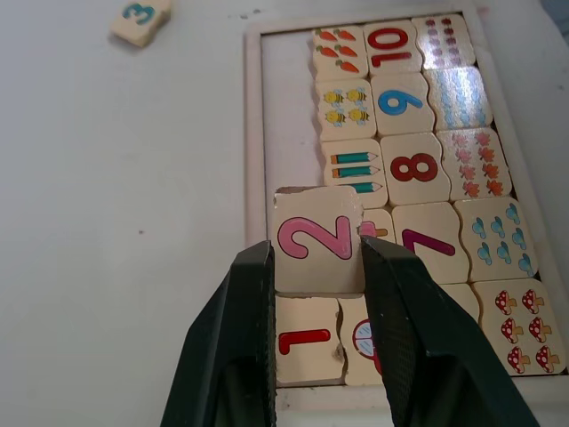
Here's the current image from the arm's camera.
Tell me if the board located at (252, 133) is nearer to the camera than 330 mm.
Yes.

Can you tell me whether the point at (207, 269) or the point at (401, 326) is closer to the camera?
point at (401, 326)

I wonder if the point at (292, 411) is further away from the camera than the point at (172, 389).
Yes.

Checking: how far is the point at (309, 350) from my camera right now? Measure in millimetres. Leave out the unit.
141

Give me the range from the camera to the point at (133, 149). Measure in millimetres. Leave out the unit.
183

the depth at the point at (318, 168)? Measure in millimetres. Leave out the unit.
169

